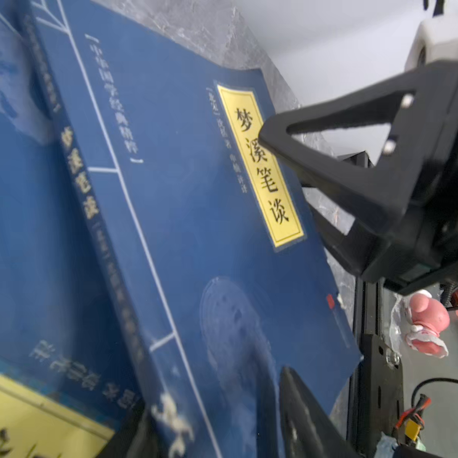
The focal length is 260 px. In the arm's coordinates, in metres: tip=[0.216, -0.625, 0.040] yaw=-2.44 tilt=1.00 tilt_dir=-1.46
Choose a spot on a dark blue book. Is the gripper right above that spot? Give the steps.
Dark blue book: at (198, 216)
Going straight down, the gripper lands at: (202, 375)
Gap right in the image ≈ -0.015 m
Gap up in the image ≈ 0.057 m
Image right, in the arm's axes = (cos(yaw), sin(yaw)) = (cos(-2.44), sin(-2.44)) = (-0.764, -0.645)
Image up, in the arm's axes = (-sin(yaw), cos(yaw)) = (0.645, -0.764)
Move = gap right × image right + gap up × image up = -0.015 × (-0.764, -0.645) + 0.057 × (0.645, -0.764) = (0.048, -0.034) m
New position = tip + move = (0.216, -0.625) + (0.048, -0.034) = (0.264, -0.659) m
Length of the move = √(0.048² + (-0.034)²) = 0.059 m
Lined up (within 0.02 m)? 0.059 ≥ 0.02, so no
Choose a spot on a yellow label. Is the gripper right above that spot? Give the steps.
Yellow label: at (239, 100)
Going straight down, the gripper lands at: (202, 375)
Gap right in the image ≈ 0.018 m
Gap up in the image ≈ 0.136 m
Image right, in the arm's axes = (cos(yaw), sin(yaw)) = (cos(-2.44), sin(-2.44)) = (-0.764, -0.645)
Image up, in the arm's axes = (-sin(yaw), cos(yaw)) = (0.645, -0.764)
Move = gap right × image right + gap up × image up = 0.018 × (-0.764, -0.645) + 0.136 × (0.645, -0.764) = (0.074, -0.116) m
New position = tip + move = (0.216, -0.625) + (0.074, -0.116) = (0.290, -0.741) m
Length of the move = √(0.074² + (-0.116)²) = 0.138 m
Lined up (within 0.02 m)? 0.138 ≥ 0.02, so no
